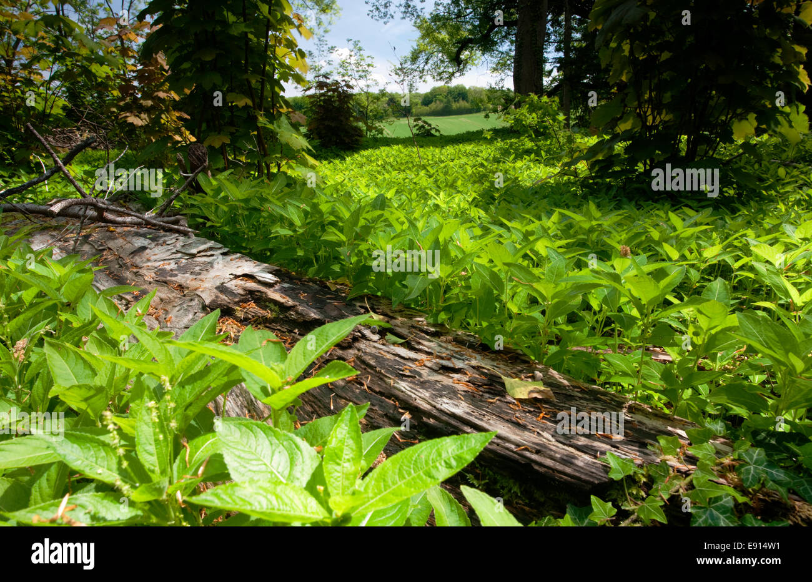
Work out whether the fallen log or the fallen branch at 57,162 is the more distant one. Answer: the fallen branch
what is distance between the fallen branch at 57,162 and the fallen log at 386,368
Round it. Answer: roughly 116 cm
